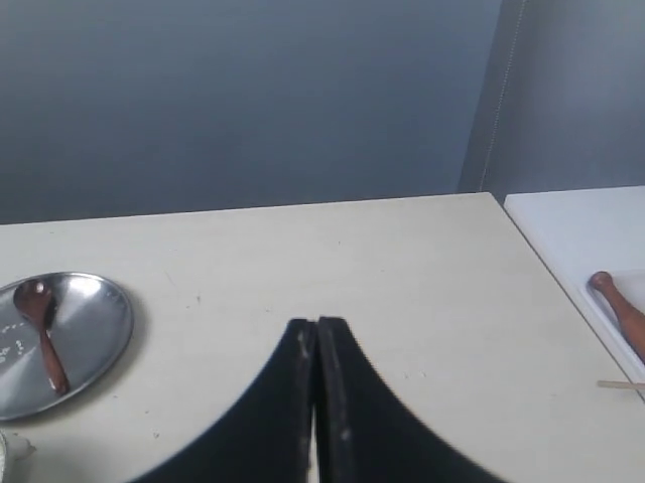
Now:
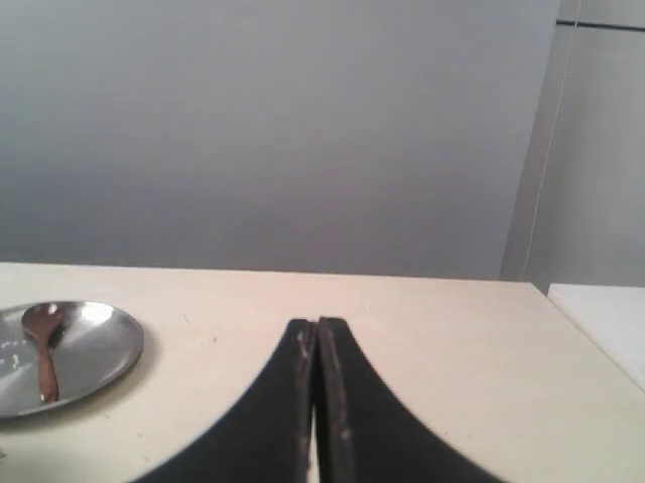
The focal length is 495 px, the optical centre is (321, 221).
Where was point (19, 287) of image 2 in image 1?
[0, 257]
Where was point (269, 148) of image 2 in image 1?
[224, 62]
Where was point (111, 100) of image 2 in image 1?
[41, 27]
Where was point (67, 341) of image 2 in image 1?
[61, 318]
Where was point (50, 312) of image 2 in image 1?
[39, 290]
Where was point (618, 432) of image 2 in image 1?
[552, 356]
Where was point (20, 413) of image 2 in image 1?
[38, 409]
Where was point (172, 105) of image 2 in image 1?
[110, 26]
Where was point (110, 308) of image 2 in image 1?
[95, 278]
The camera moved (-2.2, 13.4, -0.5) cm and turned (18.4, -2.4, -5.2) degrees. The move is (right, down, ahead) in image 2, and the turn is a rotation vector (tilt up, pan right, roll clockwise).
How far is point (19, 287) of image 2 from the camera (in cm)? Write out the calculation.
Same point in image 1: (0, 257)
Lens distortion: small
With the camera's turn undone = (0, 257) rotated by (-18.4, 2.4, 5.2) degrees = (-1, 392)
Disparity in y = 392 − 287 = 105 px
Pixels from centre = 392 − 221 = 171 px
Depth = (focal length × move down − pixels from centre × move ahead) ÷ disparity = (495 × 13.4 − 171 × (-0.5)) ÷ 105 = (6633 − (-85.5)) ÷ 105 = 6718.5 ÷ 105 = 64.0 cm
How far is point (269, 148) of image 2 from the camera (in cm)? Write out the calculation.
Same point in image 1: (224, 62)
Lens distortion: small
With the camera's turn undone = (224, 62) rotated by (-18.4, 2.4, 5.2) degrees = (257, 220)
Disparity in y = 220 − 148 = 72 px
Pixels from centre = 220 − 221 = -1 px
Depth = (focal length × move down − pixels from centre × move ahead) ÷ disparity = (495 × 13.4 − (-1) × (-0.5)) ÷ 72 = (6633 − 0.5) ÷ 72 = 6632.5 ÷ 72 = 92.1 cm
